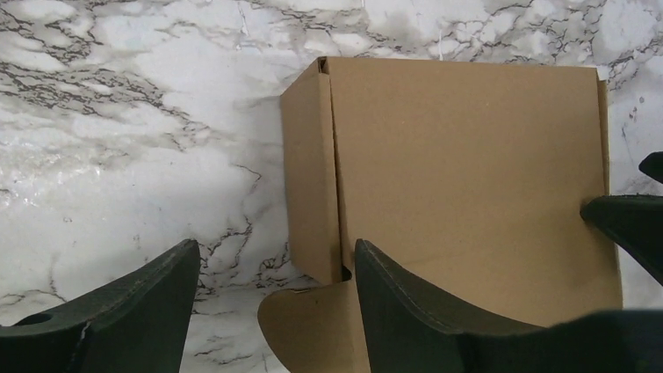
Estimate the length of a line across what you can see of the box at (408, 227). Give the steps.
True size ~ 17.6 cm
Opposite edges: (289, 224), (601, 234)
Size in the image = sqrt((601 - 289)**2 + (234 - 224)**2) = 312 px
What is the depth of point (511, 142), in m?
0.19
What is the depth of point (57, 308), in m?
0.08
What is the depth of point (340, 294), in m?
0.16
